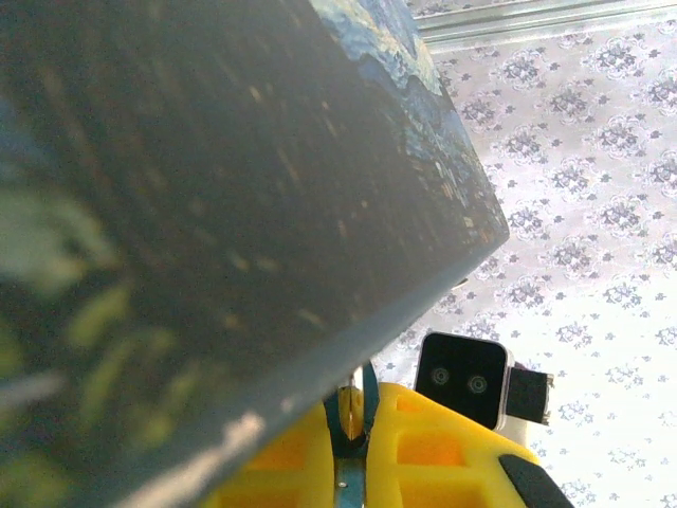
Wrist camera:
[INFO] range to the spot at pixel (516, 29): 630 millimetres
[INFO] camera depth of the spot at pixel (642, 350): 591 millimetres
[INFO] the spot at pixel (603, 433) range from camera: 603 millimetres
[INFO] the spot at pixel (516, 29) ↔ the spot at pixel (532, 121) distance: 142 millimetres
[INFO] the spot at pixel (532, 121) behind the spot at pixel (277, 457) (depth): 571 millimetres
